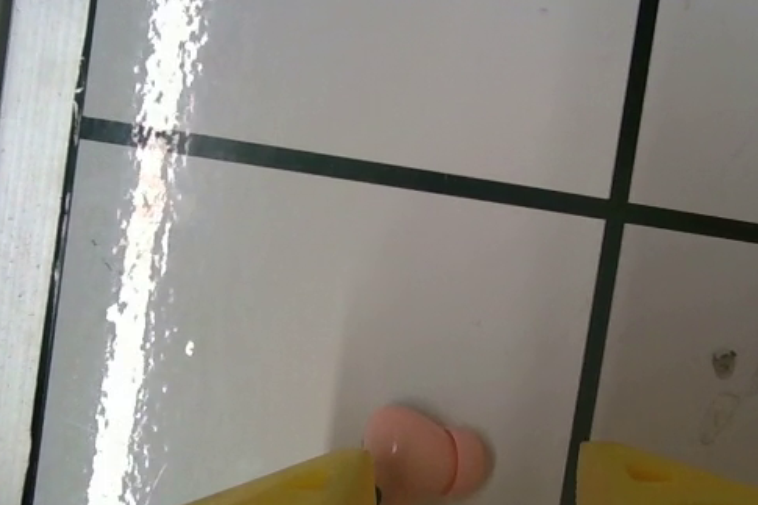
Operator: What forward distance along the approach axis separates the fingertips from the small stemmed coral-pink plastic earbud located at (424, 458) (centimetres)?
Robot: 1.6
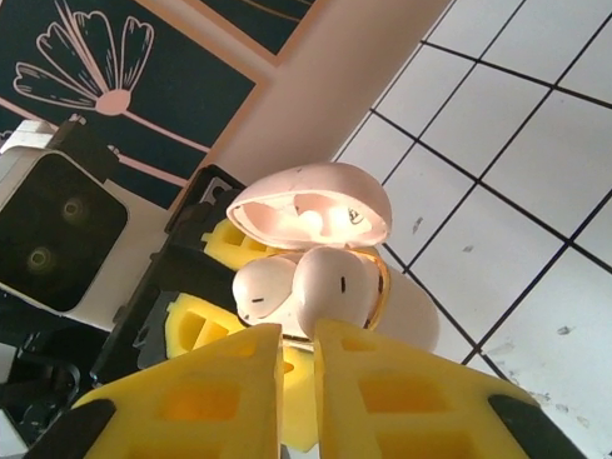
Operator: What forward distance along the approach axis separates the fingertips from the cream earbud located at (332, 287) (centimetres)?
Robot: 2.0
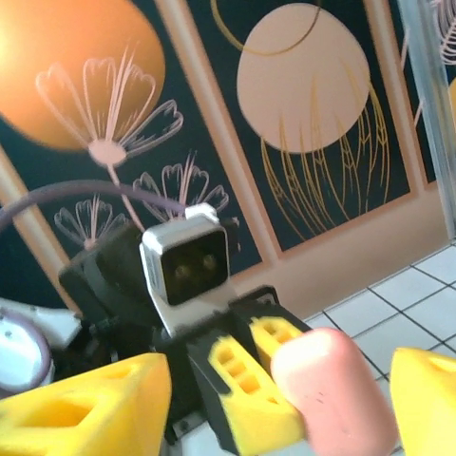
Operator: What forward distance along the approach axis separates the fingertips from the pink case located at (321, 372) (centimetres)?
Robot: 4.3
